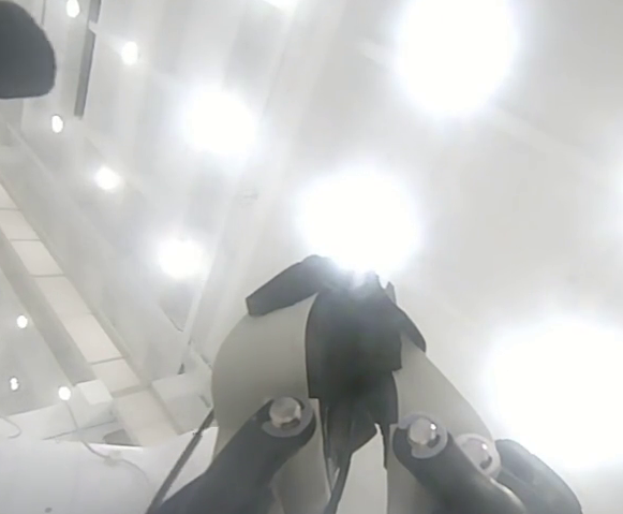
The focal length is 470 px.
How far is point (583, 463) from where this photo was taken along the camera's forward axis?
12.974 feet

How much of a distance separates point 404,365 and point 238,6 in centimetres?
554.8

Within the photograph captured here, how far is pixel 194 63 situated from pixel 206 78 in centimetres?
21.4

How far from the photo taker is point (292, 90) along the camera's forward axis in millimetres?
4880

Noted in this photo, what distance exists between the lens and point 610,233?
366.3 cm

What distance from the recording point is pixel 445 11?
408.8 cm

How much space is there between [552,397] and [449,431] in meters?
4.688

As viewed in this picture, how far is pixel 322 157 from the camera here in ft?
15.714

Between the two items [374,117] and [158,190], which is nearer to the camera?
[374,117]

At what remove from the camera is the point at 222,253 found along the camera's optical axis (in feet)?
18.178

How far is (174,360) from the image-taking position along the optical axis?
6.097 meters

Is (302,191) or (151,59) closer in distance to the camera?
(302,191)

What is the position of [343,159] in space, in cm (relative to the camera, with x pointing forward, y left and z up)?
(467.4, -34.4, 88.9)

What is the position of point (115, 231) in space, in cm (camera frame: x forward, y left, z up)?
(639.1, 239.5, 25.4)

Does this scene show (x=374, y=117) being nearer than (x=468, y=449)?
No

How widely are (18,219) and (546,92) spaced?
6.694 metres

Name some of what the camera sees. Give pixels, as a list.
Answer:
- zip tie [345, 437]

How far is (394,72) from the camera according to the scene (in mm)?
4350
